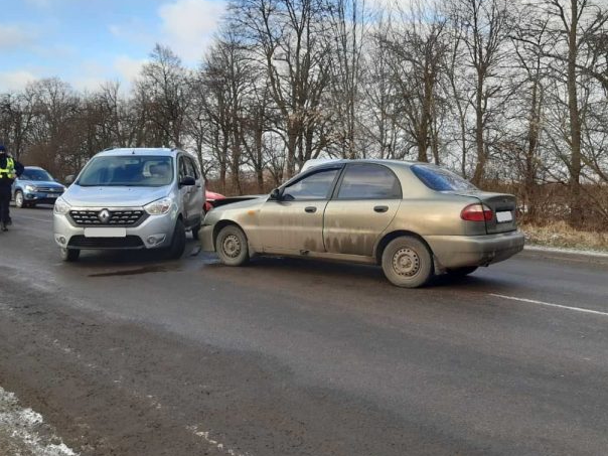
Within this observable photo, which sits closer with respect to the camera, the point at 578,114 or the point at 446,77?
the point at 578,114

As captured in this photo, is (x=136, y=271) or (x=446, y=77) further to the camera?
(x=446, y=77)

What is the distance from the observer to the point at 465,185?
802cm

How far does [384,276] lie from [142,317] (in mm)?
3691

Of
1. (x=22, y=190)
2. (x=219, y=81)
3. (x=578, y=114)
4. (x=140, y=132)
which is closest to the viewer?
(x=578, y=114)

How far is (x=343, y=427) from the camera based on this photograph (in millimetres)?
3483

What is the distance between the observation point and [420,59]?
2518 cm

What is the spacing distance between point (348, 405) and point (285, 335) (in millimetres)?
1616

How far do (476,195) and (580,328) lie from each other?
84.3 inches

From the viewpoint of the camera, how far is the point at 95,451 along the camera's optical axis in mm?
3105

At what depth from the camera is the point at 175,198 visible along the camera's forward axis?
9496 millimetres

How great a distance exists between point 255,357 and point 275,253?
154 inches

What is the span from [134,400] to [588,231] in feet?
51.9

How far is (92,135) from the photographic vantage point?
57054 mm

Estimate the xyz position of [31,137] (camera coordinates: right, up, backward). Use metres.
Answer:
(-31.76, 10.58, -66.66)

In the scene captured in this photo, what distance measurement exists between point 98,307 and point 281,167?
34955mm

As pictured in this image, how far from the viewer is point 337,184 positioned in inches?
317

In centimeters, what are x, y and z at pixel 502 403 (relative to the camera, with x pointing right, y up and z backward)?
(129, -114, -389)

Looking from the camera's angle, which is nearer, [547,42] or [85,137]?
[547,42]

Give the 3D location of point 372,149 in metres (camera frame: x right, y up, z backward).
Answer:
(3.14, 3.60, -26.96)

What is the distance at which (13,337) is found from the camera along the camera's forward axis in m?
5.11

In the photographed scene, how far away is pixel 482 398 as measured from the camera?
3967 mm

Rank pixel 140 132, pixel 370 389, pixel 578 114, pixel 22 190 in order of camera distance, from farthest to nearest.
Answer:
1. pixel 140 132
2. pixel 22 190
3. pixel 578 114
4. pixel 370 389
